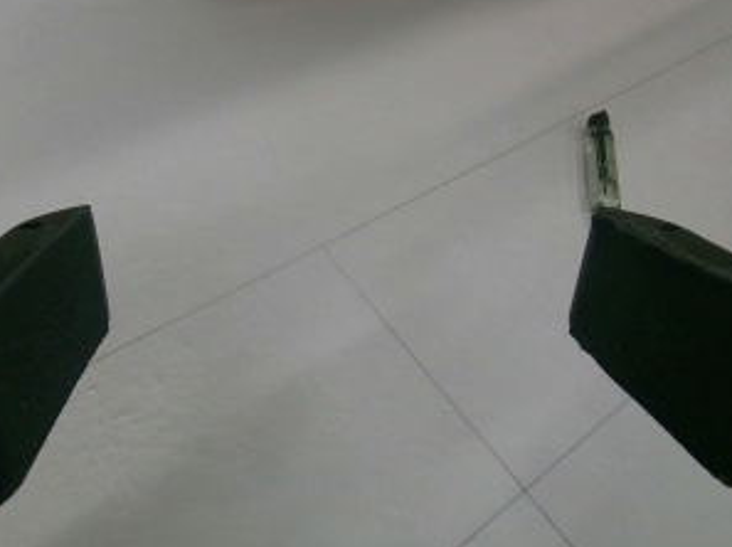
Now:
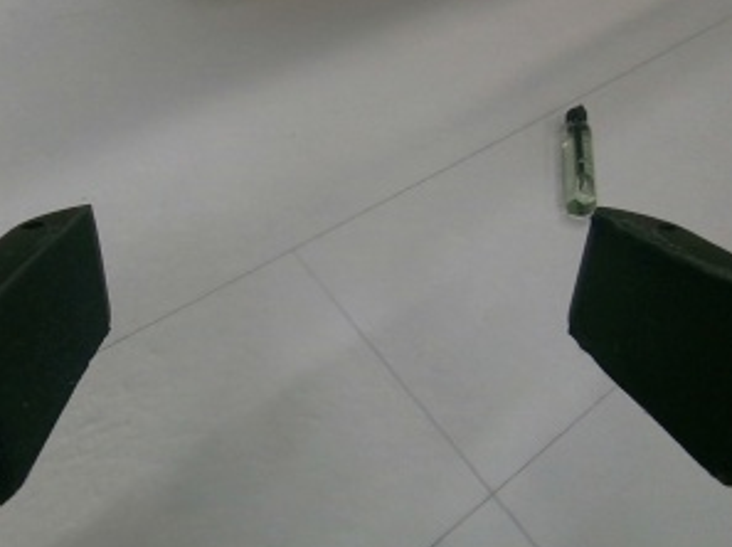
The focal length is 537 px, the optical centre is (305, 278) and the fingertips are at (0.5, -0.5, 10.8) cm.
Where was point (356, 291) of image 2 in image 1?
[385, 288]
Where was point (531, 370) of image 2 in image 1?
[559, 369]
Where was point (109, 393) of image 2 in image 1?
[142, 384]
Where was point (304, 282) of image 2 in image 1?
[333, 278]
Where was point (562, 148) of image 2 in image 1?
[585, 152]
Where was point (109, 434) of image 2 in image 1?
[143, 425]
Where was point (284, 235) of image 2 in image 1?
[313, 231]
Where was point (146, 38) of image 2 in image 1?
[166, 36]
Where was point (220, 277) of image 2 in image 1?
[250, 271]
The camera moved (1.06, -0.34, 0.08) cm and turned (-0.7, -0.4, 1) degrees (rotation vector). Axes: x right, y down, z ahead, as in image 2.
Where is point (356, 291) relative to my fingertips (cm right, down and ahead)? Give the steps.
Match in image 1: (385, 288)
Lens distortion: small
Without the rotation = (385, 288) rotated by (0.7, 0.4, -1) degrees = (389, 280)
Parallax in x = 389 - 356 = 33 px
Pixels from centre = 389 - 305 = 84 px
Depth = (focal length · move right - pixels from centre · move ahead) / parallax = (537 · 1.06 - 84 · 0.08) / 33 = (569.22 - 6.72) / 33 = 562.5 / 33 = 17.0 cm
Right of the camera = (x - centre x) · depth / focal length = (356 - 305) · 17.0 / 537 = 1.6 cm
Down from the camera = (y - centre y) · depth / focal length = (291 - 278) · 17.0 / 537 = 0.4 cm
Offset = (right, down, depth) - fingertips = (1.6, 0.4, 17.0) - (0.5, -0.5, 10.8) = (1.1, 0.9, 6.2) cm
Between the fingers? no
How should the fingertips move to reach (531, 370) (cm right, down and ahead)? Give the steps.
Match in image 1: (559, 369)
Lens distortion: small
Without the rotation = (559, 369) rotated by (0.7, 0.4, -1) degrees = (565, 358)
Parallax in x = 565 - 531 = 34 px
Pixels from centre = 565 - 305 = 260 px
Depth = (focal length · move right - pixels from centre · move ahead) / parallax = (537 · 1.06 - 260 · 0.08) / 34 = (569.22 - 20.8) / 34 = 548.42 / 34 = 16.1 cm
Right of the camera = (x - centre x) · depth / focal length = (531 - 305) · 16.1 / 537 = 6.8 cm
Down from the camera = (y - centre y) · depth / focal length = (370 - 278) · 16.1 / 537 = 2.8 cm
Offset = (right, down, depth) - fingertips = (6.8, 2.8, 16.1) - (0.5, -0.5, 10.8) = (6.3, 3.3, 5.3) cm
Between the fingers? no
